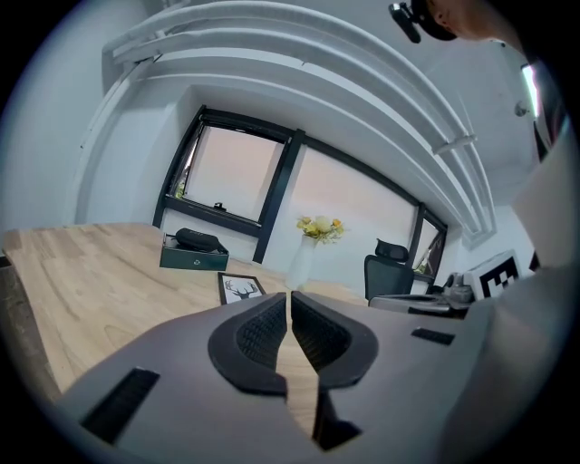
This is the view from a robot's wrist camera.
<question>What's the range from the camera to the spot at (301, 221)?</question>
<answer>59 centimetres</answer>
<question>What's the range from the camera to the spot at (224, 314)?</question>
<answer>7 centimetres</answer>
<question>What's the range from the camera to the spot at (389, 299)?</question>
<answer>13 centimetres</answer>
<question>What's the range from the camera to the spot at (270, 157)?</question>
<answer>110 centimetres</answer>
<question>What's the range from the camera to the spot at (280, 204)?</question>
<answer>99 centimetres</answer>
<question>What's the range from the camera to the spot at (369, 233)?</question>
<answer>124 centimetres</answer>
